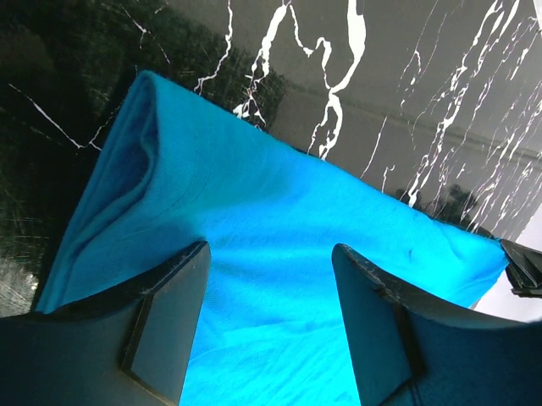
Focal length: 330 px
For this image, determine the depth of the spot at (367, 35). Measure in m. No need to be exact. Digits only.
0.16
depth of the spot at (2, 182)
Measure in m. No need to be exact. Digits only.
0.09
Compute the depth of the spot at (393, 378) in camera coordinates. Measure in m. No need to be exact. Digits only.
0.08
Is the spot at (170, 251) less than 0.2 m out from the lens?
yes
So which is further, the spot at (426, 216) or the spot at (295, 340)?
spot at (426, 216)
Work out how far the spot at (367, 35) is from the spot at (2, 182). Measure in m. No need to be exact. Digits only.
0.16
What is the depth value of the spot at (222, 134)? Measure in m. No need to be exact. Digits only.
0.13
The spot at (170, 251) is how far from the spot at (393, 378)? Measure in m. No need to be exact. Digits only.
0.10
